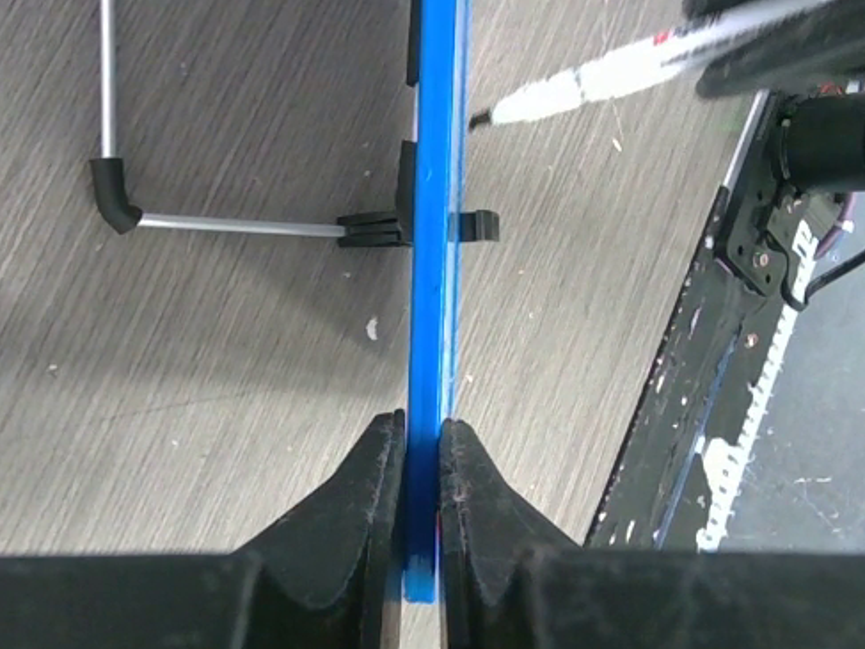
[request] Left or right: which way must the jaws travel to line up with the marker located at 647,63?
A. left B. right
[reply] B. right
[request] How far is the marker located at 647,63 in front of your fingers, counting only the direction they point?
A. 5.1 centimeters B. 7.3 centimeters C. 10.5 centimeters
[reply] B. 7.3 centimeters
